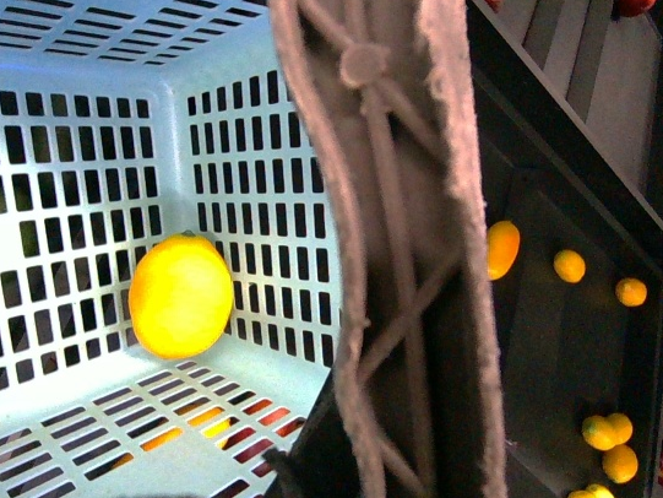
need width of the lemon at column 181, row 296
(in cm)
6.3
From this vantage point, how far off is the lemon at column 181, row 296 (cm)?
29.6
